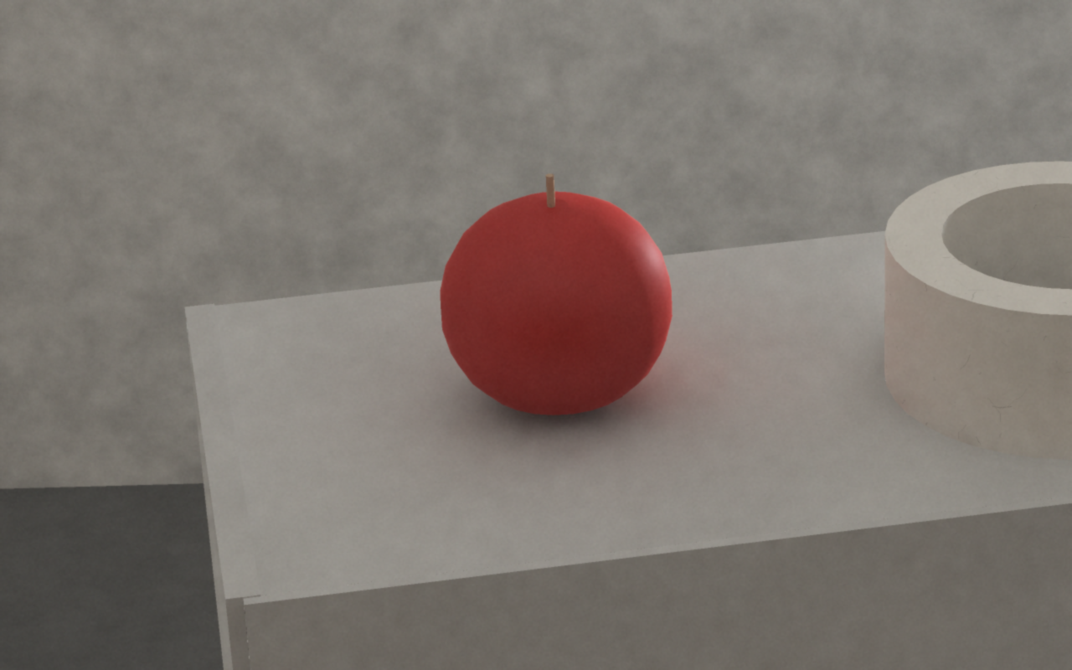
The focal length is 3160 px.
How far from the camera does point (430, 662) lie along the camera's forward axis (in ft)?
2.97

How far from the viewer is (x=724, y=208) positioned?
3522mm

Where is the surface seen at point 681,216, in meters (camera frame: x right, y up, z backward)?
(0.162, 0.132, -3.528)

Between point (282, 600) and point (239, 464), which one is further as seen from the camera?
point (239, 464)

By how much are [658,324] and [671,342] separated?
62 millimetres

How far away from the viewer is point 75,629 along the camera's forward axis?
342.4cm

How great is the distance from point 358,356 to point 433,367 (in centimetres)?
2.6

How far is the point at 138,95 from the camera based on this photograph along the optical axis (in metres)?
3.48

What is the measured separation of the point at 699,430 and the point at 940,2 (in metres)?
2.50

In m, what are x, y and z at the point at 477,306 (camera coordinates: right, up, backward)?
(-0.017, 0.009, -0.947)

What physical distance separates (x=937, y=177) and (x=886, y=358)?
2.54 m

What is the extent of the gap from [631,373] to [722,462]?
0.128 ft

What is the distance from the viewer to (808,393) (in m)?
0.98

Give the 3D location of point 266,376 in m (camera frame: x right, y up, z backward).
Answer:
(-0.086, -0.013, -1.011)

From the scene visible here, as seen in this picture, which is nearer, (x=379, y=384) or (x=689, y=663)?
(x=689, y=663)

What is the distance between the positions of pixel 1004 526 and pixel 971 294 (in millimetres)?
70

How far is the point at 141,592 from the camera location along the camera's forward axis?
3.49 meters

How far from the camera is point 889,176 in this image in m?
3.50

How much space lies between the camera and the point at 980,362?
0.94m

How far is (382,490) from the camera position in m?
0.94
